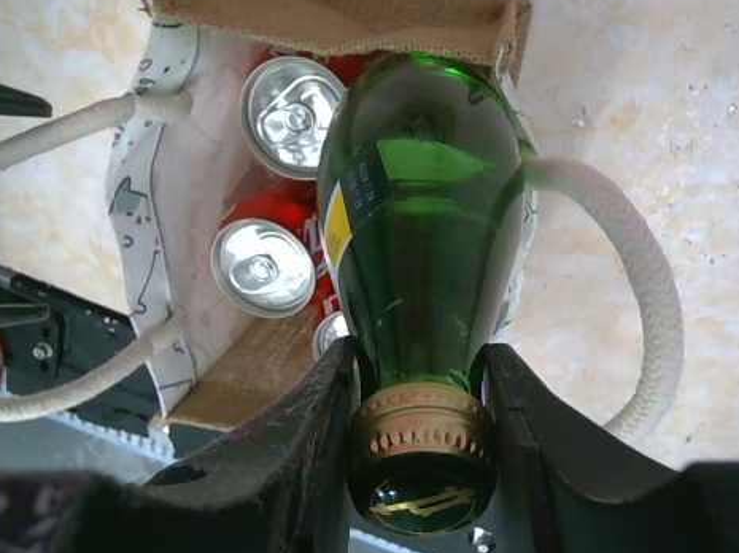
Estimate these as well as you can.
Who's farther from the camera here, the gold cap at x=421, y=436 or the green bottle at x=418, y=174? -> the green bottle
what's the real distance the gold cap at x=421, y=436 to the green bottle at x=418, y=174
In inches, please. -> 2.8 inches
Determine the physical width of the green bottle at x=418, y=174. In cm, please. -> 4.0 centimeters
